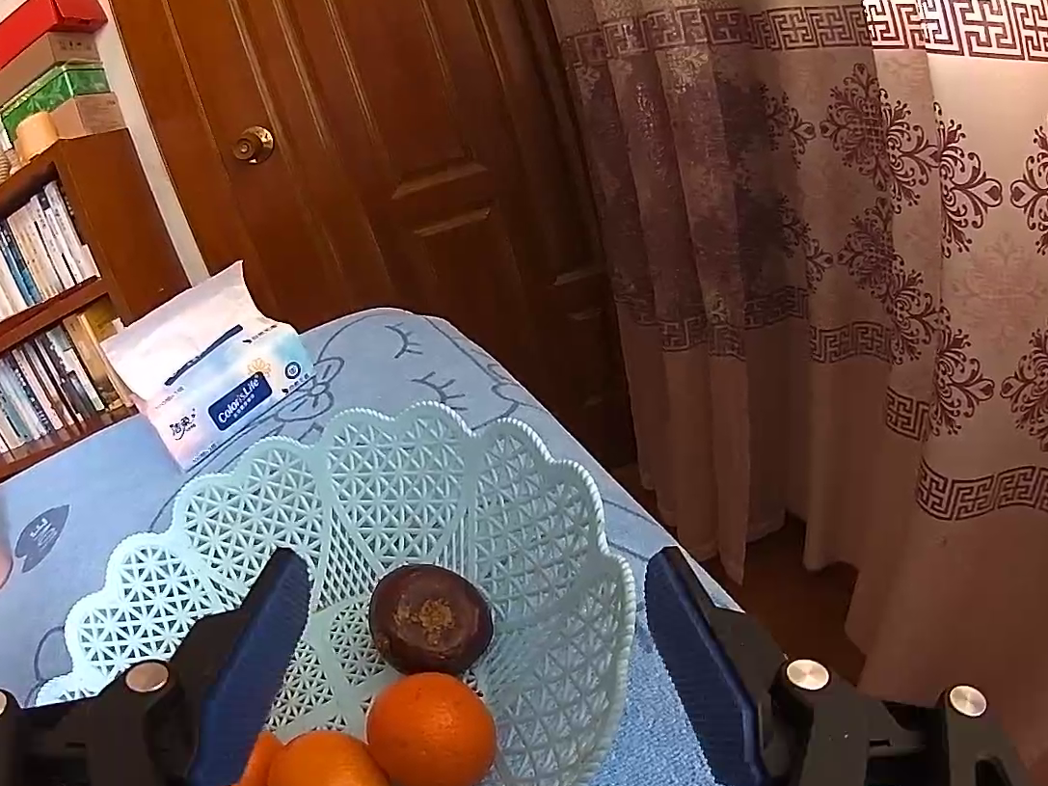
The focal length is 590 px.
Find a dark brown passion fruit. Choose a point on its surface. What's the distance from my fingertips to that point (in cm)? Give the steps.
Where the fingertips would meet: at (476, 569), depth ≈ 12.9 cm
Dark brown passion fruit: at (431, 618), depth ≈ 18.9 cm
Forward = object depth - fingertip depth = 18.9 - 12.9 = 6.0 cm
Right of the fingertips ≈ -1.5 cm
Down from the fingertips ≈ 3.4 cm
Distance = sqrt(forward^2 + right^2 + down^2) = sqrt(6.0^2 + (-1.5)^2 + 3.4^2) = 7.1 cm
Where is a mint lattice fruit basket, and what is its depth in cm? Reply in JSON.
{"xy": [381, 478], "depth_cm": 25.1}
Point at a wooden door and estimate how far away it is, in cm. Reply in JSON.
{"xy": [362, 63], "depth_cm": 94.2}
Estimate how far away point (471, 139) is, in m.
1.023
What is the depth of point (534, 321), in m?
1.190
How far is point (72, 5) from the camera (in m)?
0.736
